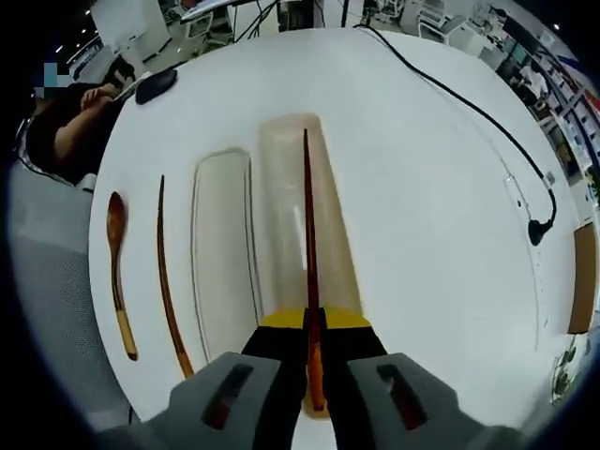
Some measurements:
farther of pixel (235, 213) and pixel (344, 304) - pixel (235, 213)
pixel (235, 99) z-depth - 19.4 cm
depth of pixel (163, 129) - 18.6 cm
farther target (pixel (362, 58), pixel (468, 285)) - pixel (362, 58)
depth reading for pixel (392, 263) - 13.7 cm
